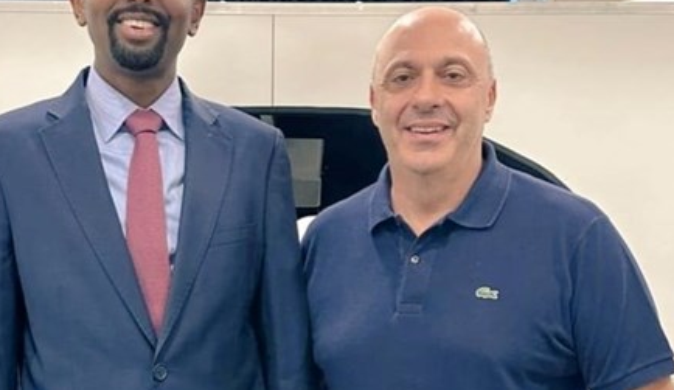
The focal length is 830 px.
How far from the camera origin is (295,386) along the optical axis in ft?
4.08

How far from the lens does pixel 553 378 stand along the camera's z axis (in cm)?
121

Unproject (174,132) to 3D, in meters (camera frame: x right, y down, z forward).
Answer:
(-0.25, -0.09, 1.25)

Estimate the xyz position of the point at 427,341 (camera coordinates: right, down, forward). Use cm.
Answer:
(13, 21, 119)

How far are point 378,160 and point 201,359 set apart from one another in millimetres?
1203

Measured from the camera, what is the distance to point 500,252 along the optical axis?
122 centimetres

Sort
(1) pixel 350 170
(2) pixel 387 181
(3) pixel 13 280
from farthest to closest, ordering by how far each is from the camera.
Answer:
(1) pixel 350 170
(2) pixel 387 181
(3) pixel 13 280

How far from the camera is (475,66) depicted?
4.21 ft

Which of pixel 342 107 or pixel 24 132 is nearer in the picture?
pixel 24 132

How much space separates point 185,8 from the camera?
4.04ft

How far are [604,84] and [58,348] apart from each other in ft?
4.35

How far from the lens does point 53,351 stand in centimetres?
112

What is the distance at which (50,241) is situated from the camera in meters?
1.12

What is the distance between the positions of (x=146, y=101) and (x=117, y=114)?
50 millimetres

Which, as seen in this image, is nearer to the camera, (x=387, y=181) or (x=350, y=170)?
(x=387, y=181)

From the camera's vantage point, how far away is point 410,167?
125cm

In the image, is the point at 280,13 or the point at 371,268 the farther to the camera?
the point at 280,13

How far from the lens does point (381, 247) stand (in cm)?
129

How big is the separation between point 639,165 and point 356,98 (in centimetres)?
65

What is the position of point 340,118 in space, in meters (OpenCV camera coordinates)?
(0.01, -0.18, 1.98)

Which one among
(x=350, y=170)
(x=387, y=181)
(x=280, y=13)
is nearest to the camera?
(x=387, y=181)

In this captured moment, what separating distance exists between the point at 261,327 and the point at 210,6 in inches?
34.1

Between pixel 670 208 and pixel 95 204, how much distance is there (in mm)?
1328
